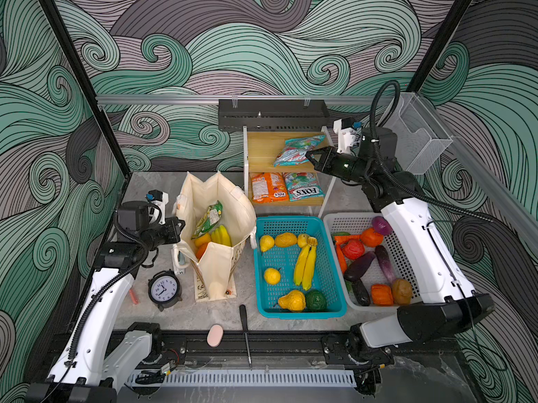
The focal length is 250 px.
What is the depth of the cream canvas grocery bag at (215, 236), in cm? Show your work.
Edges: (215, 173), (215, 300)
Actual span ≈ 42.8 cm
Span in the image = 300 - 173 = 127 px
Depth = focal length × actual span / span in the image = 250 × 42.8 / 127 = 84.3 cm
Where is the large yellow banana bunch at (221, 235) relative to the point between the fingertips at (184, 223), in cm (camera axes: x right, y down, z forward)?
10.2, 6.6, 16.8
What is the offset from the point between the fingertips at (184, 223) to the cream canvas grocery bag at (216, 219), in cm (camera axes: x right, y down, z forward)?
8.3, 0.8, 19.7
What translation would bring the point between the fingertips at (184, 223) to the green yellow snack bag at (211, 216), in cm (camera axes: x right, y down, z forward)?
6.6, -0.3, 18.2
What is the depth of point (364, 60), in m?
0.88
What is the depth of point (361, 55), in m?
0.86
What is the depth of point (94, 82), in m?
0.93
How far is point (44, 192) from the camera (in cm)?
74.8
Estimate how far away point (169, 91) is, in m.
0.96
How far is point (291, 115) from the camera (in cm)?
96.5
